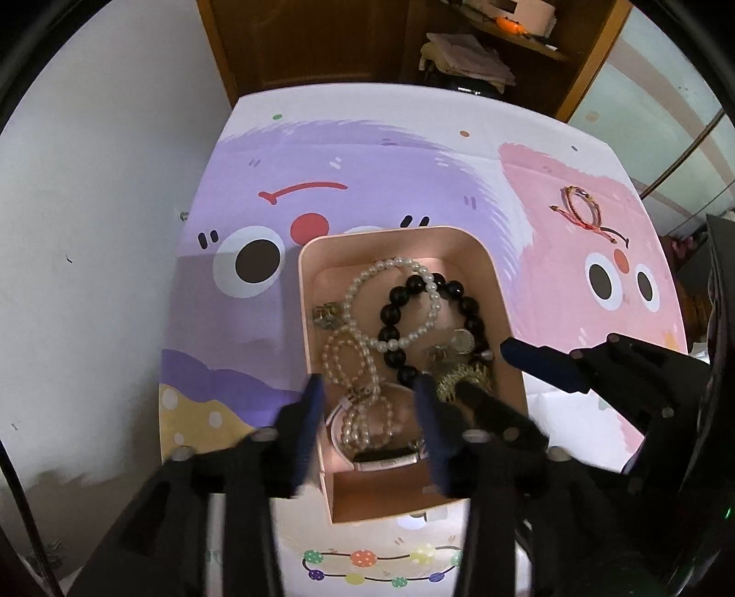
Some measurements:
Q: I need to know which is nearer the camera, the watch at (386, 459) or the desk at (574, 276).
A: watch
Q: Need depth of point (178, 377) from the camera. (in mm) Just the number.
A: 191
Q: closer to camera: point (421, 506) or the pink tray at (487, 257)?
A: point (421, 506)
